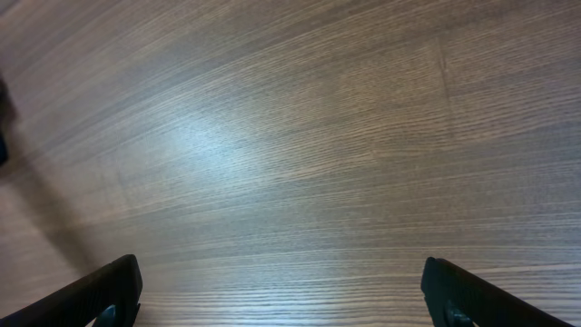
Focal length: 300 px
Q: What's the camera's distance to pixel [539, 199]? Reply in plain English.
A: The distance between the lens and pixel [539, 199] is 0.253 meters.
Q: Is pixel [96, 107] more distant from the camera than 0.18 meters? (yes/no)
A: yes
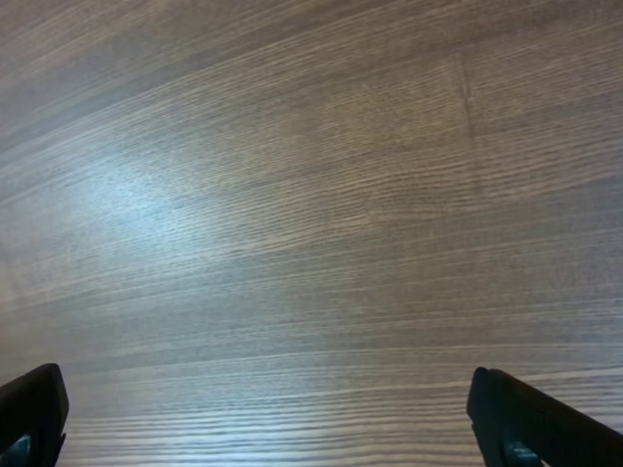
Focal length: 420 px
Q: What's the camera's distance to pixel [392, 125]? Reply in plain English.
A: The distance between the lens and pixel [392, 125] is 0.296 meters.
Q: Is pixel [382, 118] more distant from the camera than 0.1 meters? (yes/no)
A: yes
